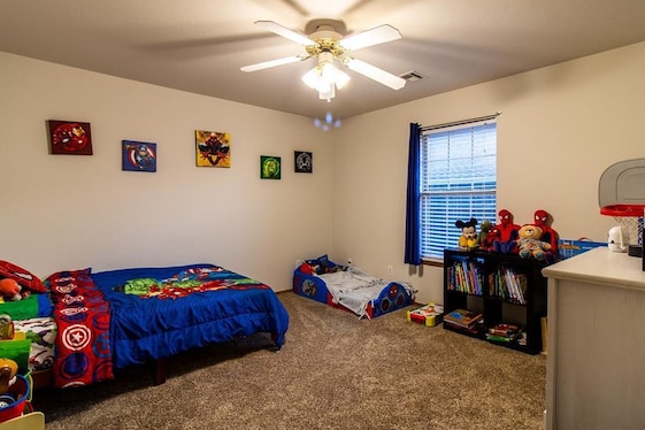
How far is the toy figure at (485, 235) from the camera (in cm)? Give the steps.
Edge pixels: (489, 221), (480, 247)
Real span ~ 25.8 cm
Span in the image = sqrt((489 - 480)**2 + (247 - 221)**2) = 28 px
Focal length ~ 350 px
Distance from the camera = focal length * real span / span in the image = 350 * 25.8 / 28 = 322.5 cm
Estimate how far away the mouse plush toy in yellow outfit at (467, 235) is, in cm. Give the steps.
Edge pixels: (471, 217), (471, 249)
Real span ~ 29.4 cm
Span in the image = 249 - 217 = 32 px
Distance from the camera = focal length * real span / span in the image = 350 * 29.4 / 32 = 321.6 cm
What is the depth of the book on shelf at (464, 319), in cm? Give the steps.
Edge pixels: (445, 314), (479, 321)
Real span ~ 31.7 cm
Span in the image = sqrt((479 - 445)**2 + (321 - 314)**2) = 35 px
Distance from the camera = focal length * real span / span in the image = 350 * 31.7 / 35 = 317.0 cm
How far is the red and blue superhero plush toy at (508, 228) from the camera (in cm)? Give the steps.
Edge pixels: (508, 210), (501, 253)
Real span ~ 39.0 cm
Span in the image = sqrt((508 - 501)**2 + (253 - 210)**2) = 44 px
Distance from the camera = focal length * real span / span in the image = 350 * 39.0 / 44 = 310.2 cm
